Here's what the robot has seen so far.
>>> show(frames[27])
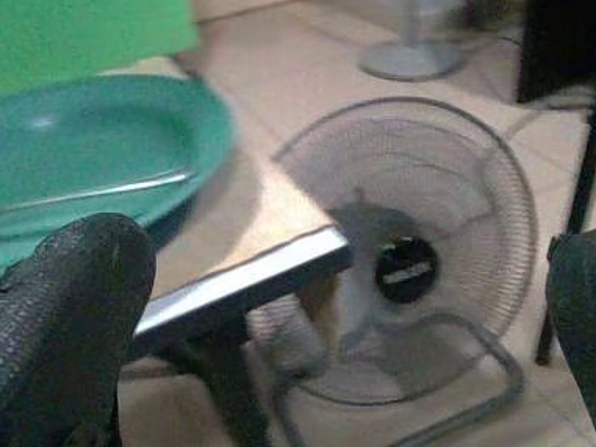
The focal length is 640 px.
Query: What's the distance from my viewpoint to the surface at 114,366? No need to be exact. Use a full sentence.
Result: In this image, the depth of the surface at 114,366 is roughly 0.09 meters.
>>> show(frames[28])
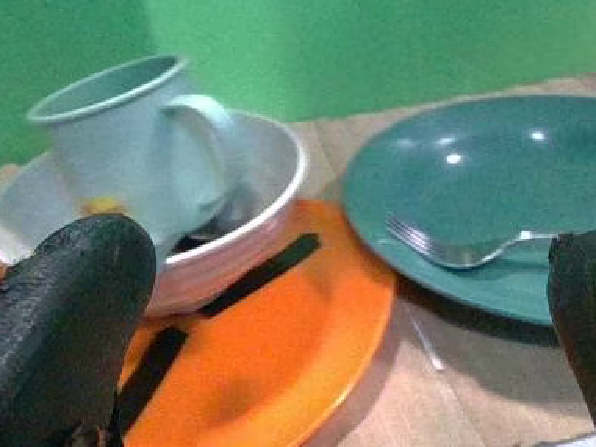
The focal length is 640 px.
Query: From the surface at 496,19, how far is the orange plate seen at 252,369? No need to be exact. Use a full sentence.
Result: The distance from the surface at 496,19 to the orange plate seen at 252,369 is 0.36 meters.
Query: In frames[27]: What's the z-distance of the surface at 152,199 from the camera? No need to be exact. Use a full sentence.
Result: The surface at 152,199 appears at a camera distance of 0.36 meters.
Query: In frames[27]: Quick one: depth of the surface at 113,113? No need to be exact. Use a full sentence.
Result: The distance from the camera to the surface at 113,113 is 0.44 meters.
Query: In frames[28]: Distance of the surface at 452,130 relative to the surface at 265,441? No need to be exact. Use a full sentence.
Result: The Euclidean distance from the surface at 265,441 to the surface at 452,130 measures 0.25 meters.
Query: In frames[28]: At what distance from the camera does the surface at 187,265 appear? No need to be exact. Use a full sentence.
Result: From the lens, the surface at 187,265 is about 0.26 meters away.
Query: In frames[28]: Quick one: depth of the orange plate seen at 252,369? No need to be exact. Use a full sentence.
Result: The orange plate seen at 252,369 has a depth from the camera of 0.29 meters.
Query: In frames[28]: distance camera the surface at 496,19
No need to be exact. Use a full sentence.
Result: The scene depth at the surface at 496,19 is 0.50 meters.
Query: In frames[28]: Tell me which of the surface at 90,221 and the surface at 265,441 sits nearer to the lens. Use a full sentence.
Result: Comparing how far the surface at 90,221 and the surface at 265,441 are from the camera, the nearer is the surface at 90,221.
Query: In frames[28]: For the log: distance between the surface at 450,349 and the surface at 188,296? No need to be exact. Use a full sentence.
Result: Taking depth into account, the surface at 450,349 and the surface at 188,296 are 0.12 meters apart.
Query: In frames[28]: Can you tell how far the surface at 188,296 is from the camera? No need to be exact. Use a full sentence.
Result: The camera's distance to the surface at 188,296 comes out to 0.28 meters.
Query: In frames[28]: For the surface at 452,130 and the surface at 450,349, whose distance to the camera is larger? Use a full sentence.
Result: Checking the surface at 452,130 against the surface at 450,349, the farther from the camera turns out to be the surface at 452,130.
